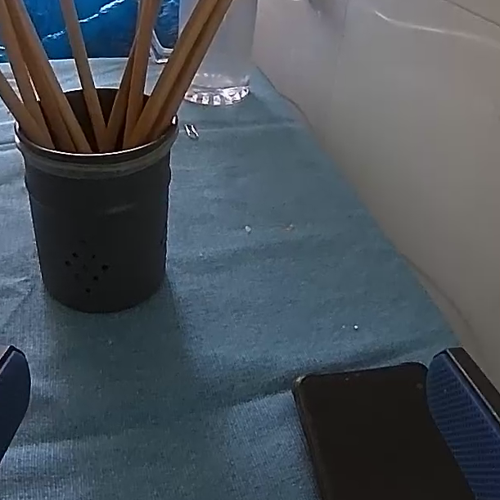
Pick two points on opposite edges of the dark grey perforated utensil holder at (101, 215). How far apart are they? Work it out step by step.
Actual size ~ 7.0 cm
Edges: (32, 219), (167, 217)
Size in pixels = sqrt((167 - 32)**2 + (219 - 217)**2) = 135 px
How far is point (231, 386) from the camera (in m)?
0.234
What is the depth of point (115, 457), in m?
0.195
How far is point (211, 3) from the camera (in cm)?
21.8
